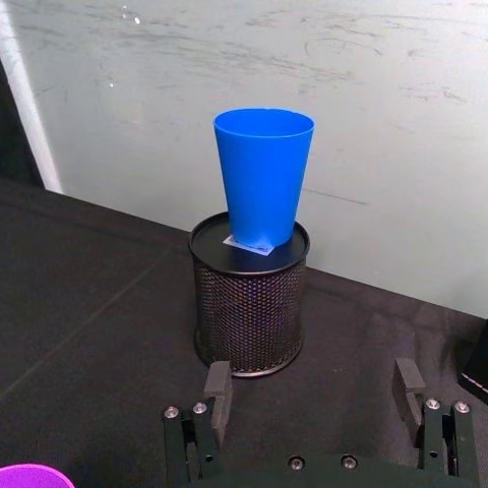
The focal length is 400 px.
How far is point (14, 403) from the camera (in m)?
0.272
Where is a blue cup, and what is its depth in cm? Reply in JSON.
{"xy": [264, 142], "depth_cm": 22.3}
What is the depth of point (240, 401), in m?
0.281
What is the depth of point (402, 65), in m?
0.522
